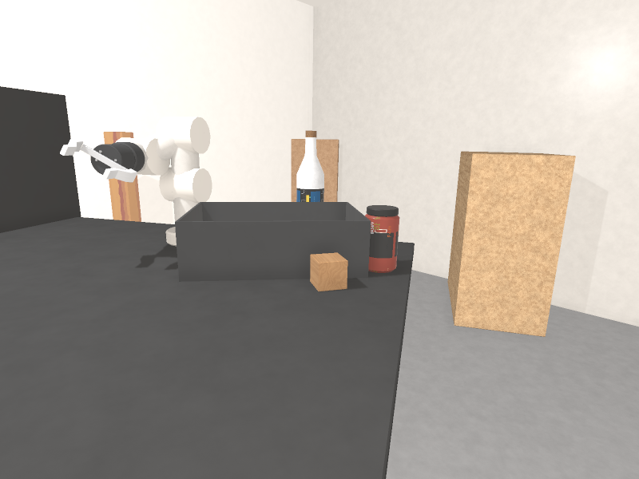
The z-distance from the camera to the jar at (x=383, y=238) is 81.9 cm.
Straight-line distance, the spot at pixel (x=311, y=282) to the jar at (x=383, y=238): 17.8 cm.
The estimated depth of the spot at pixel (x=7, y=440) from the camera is 36.0 cm.
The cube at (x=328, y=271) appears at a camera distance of 72.8 cm.
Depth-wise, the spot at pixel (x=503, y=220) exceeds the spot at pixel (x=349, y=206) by 136.7 cm.
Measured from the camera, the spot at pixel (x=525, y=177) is 226.9 cm away.
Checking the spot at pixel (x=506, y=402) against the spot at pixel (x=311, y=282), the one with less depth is the spot at pixel (x=311, y=282).
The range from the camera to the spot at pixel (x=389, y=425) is 38.8 cm.
